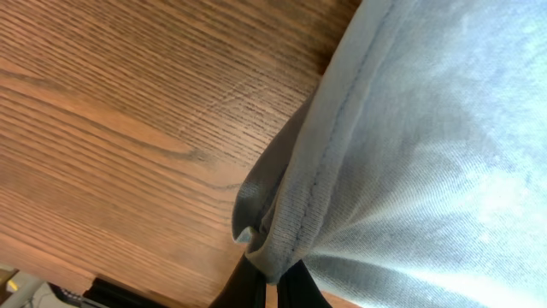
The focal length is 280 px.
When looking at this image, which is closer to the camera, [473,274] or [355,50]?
[355,50]

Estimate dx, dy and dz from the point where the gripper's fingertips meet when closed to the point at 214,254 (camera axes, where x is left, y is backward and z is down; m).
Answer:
(0.043, -0.112, 0.041)

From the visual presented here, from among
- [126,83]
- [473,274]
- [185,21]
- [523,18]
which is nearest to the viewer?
[523,18]

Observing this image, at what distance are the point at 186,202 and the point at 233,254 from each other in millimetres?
54

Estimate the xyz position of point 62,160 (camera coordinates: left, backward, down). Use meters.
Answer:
(0.141, -0.184, 0.004)

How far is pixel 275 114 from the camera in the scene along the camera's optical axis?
134mm

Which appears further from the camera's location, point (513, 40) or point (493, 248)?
point (493, 248)

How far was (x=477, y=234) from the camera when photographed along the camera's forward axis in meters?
0.150

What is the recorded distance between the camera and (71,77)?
146 mm

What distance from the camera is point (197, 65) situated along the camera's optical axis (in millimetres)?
128

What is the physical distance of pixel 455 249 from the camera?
0.156m

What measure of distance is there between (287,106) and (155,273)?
0.657 ft

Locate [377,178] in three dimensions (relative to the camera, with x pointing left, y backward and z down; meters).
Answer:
(-0.051, -0.138, 0.012)

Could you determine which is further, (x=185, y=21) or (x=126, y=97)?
(x=126, y=97)

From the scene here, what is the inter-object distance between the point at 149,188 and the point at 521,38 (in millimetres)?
201

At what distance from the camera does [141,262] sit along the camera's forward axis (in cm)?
23.5

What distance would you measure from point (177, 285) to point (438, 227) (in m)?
0.213

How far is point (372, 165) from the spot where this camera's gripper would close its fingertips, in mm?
69

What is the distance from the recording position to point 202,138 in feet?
0.492

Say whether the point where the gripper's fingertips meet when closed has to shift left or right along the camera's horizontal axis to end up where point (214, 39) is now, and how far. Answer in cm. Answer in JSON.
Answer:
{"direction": "left", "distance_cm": 2.5}

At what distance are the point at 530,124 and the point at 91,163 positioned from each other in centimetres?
23.7

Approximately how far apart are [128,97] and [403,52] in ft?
0.439

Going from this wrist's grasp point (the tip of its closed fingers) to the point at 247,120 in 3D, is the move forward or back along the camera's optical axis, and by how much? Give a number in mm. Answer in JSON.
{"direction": "forward", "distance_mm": 43}

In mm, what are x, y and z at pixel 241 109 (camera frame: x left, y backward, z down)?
(16, -136, -22)

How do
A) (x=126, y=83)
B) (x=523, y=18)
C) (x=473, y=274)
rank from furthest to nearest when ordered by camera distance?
1. (x=473, y=274)
2. (x=126, y=83)
3. (x=523, y=18)

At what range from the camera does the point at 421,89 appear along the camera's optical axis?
4.66 inches

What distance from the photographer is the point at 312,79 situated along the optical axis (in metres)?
0.121
